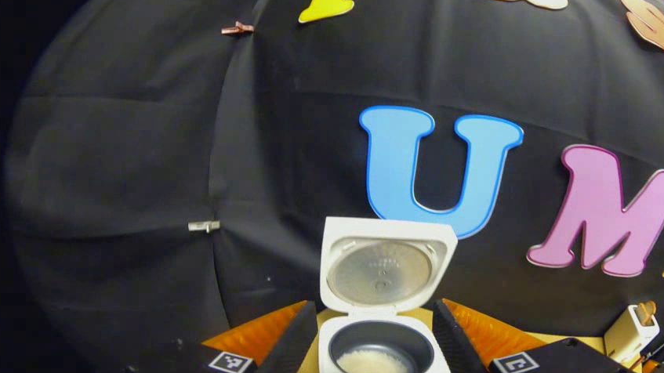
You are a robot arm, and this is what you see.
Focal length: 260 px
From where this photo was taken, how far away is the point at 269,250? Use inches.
31.0
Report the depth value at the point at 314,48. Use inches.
22.4
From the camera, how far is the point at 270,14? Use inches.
24.8
